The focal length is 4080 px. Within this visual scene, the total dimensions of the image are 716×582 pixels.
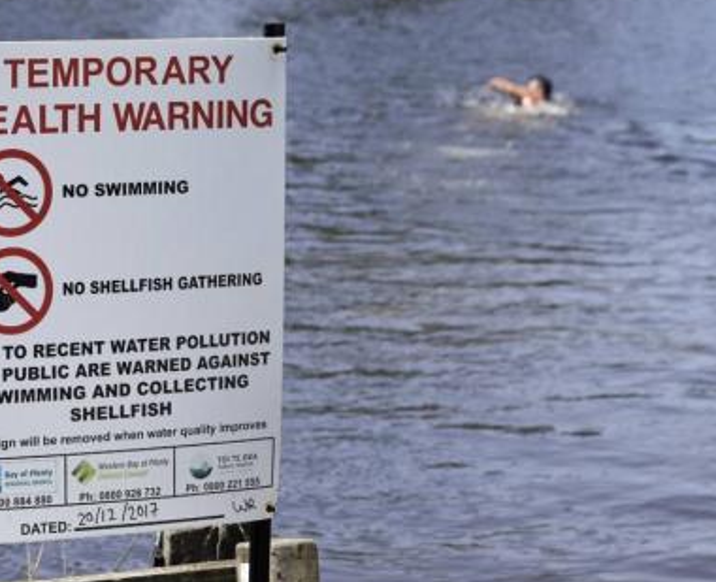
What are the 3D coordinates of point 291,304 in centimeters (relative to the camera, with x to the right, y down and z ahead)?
(-46, 9, 2823)

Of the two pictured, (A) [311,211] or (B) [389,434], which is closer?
(B) [389,434]

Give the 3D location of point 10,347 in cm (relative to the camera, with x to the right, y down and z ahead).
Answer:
(-88, 14, 1027)

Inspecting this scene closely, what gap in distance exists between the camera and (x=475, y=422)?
77.7 ft

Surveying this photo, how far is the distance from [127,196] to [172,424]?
660 millimetres

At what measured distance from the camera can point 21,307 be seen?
33.7ft

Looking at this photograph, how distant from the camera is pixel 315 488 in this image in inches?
839

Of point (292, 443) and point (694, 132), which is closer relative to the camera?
point (292, 443)

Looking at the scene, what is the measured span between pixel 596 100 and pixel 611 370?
1873cm

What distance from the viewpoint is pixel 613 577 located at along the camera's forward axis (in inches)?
760

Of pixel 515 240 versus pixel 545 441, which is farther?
pixel 515 240

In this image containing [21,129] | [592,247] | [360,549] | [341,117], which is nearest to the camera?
[21,129]

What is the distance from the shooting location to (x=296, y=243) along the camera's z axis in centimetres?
3136

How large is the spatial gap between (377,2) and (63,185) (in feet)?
146

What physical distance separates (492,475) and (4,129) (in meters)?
12.1

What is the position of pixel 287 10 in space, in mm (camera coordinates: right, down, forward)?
(-912, -3623, 52634)

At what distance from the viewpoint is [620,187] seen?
36.6 metres

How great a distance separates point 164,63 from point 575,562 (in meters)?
9.58

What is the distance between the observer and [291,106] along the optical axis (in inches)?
1655

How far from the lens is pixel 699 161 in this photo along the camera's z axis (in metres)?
39.0

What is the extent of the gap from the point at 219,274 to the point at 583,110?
1298 inches

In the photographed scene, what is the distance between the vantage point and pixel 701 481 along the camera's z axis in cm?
2195

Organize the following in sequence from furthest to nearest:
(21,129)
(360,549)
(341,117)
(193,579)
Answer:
(341,117) > (360,549) > (193,579) > (21,129)
